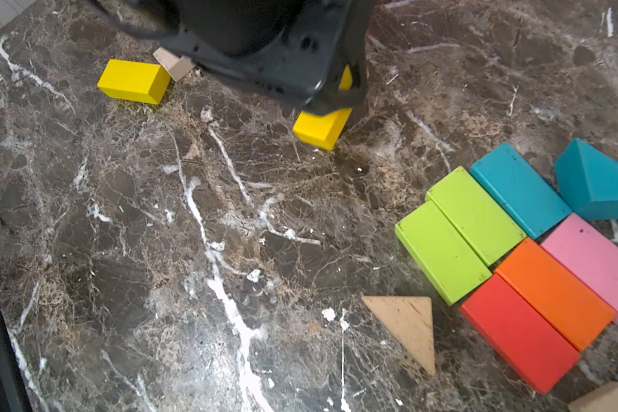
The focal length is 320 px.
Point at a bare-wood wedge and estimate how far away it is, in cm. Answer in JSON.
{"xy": [405, 326], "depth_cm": 18.3}
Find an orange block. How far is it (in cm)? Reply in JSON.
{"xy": [555, 292], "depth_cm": 18.7}
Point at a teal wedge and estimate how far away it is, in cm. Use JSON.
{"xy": [605, 182], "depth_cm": 18.4}
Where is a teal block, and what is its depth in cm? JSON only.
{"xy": [517, 187], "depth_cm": 20.7}
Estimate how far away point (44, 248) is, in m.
0.280
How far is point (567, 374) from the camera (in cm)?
18.8
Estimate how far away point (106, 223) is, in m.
0.275
